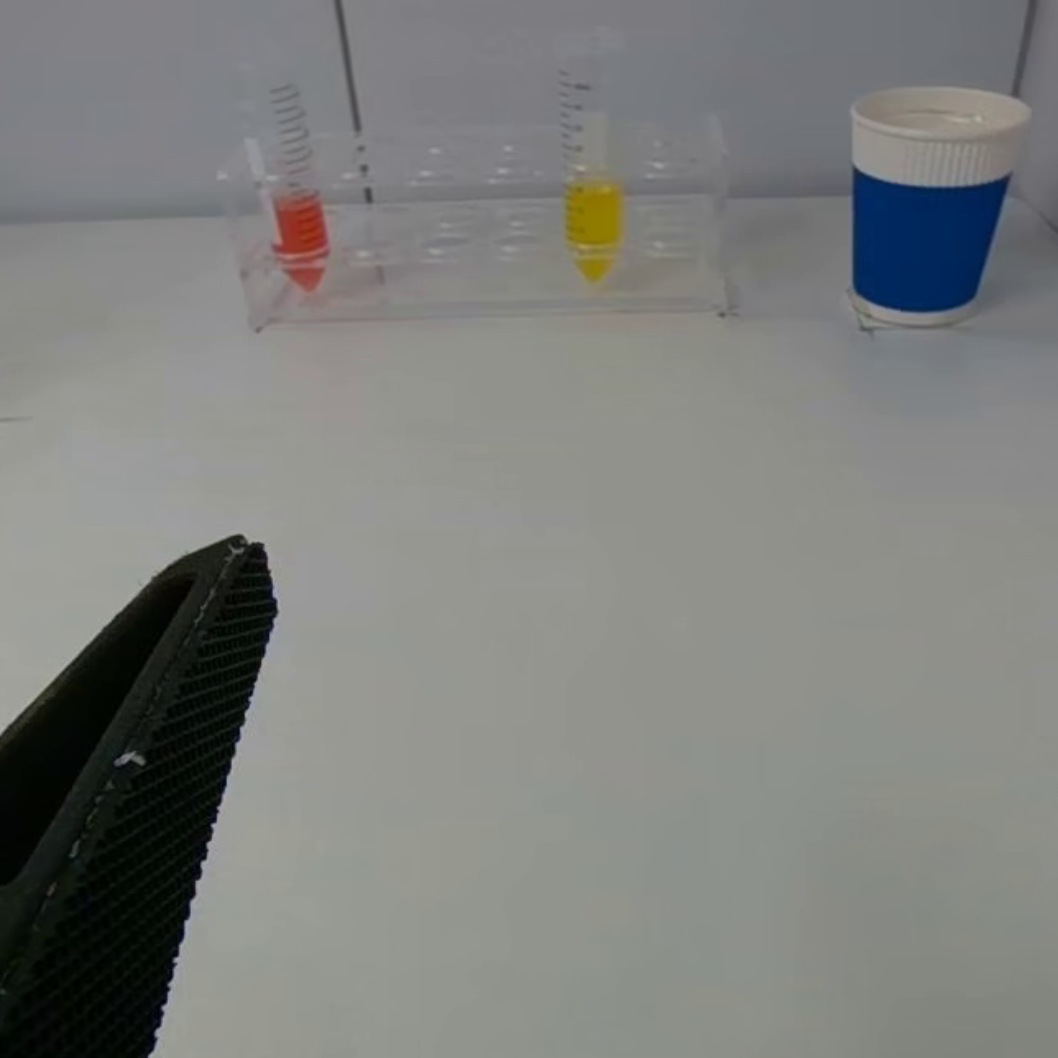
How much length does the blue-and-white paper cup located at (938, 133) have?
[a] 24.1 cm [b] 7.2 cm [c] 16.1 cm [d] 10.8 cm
d

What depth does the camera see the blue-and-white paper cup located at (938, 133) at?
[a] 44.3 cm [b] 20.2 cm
a

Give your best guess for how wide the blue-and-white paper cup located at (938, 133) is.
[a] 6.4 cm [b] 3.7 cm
a

